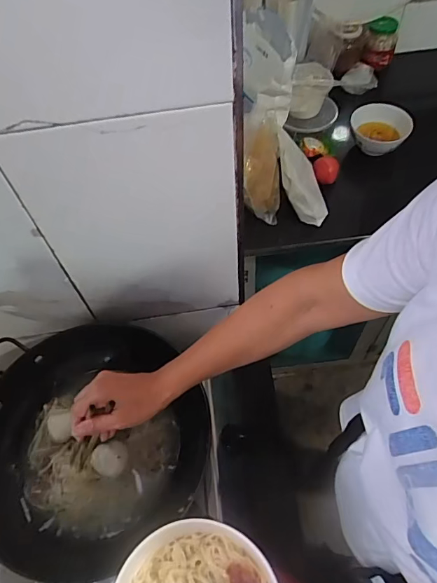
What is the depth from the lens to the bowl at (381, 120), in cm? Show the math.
Edge pixels: (350, 128), (413, 128)
True span parallel to the image plane ≈ 13.7 cm
Apparent span = 413 - 350 = 63 px
Focal length ≈ 430 px
Distance = focal length * true span / apparent span = 430 * 13.7 / 63 = 93.5 cm
